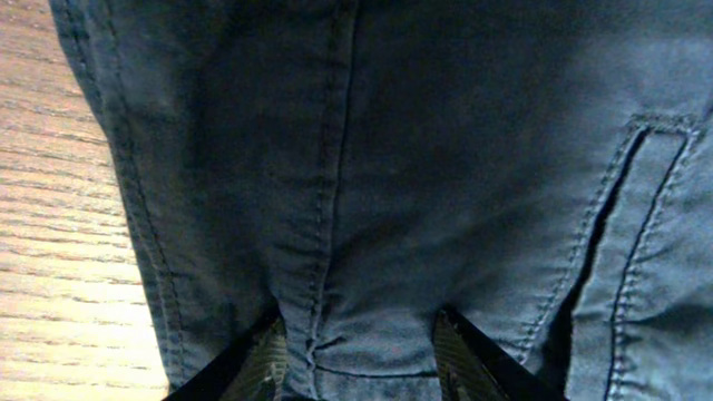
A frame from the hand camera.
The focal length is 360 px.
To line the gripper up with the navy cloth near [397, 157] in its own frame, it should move 10 millimetres to the right and 45 millimetres up.
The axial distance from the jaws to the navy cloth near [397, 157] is 8 millimetres.
